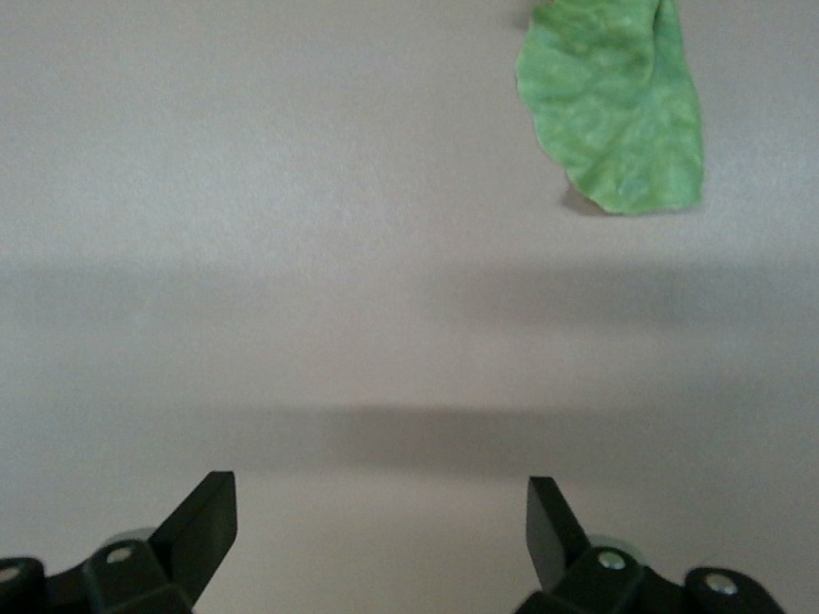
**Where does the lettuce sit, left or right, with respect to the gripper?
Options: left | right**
right

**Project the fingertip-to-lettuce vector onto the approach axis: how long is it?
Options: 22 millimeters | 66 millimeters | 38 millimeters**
66 millimeters

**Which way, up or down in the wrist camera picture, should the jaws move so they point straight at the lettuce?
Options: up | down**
up

